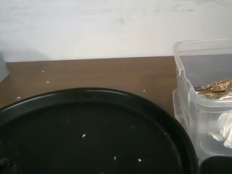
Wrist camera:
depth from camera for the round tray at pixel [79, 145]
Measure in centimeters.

About 35.2 centimeters.

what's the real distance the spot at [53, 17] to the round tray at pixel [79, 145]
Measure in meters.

Roughly 0.378 meters.

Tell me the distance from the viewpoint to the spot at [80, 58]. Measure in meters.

Depth: 0.650 meters.

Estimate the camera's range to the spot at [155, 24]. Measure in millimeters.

Roughly 577 millimeters.

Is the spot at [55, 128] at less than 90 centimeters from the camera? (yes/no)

Yes

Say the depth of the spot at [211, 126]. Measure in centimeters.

Looks like 26.3 centimeters.

